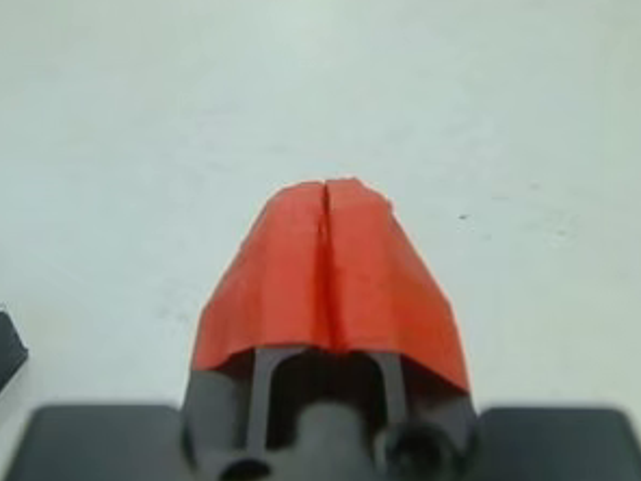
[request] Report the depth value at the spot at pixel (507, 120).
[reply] 323 mm
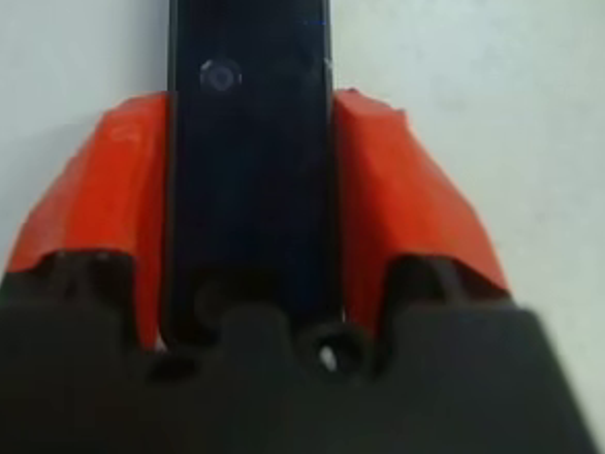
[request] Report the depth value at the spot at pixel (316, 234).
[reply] 102 mm
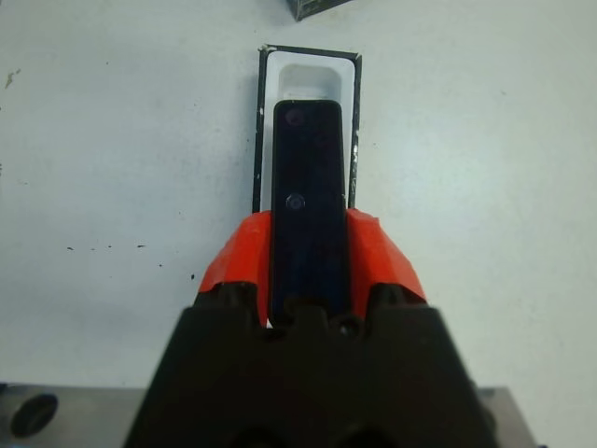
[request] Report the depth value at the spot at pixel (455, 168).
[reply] 163 mm
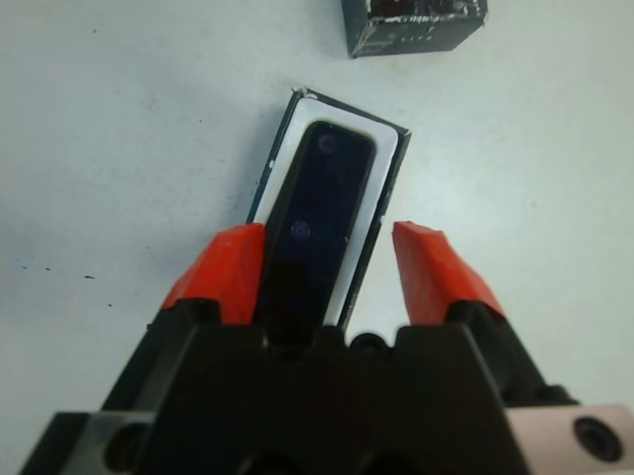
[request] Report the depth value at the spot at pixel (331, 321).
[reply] 126 mm
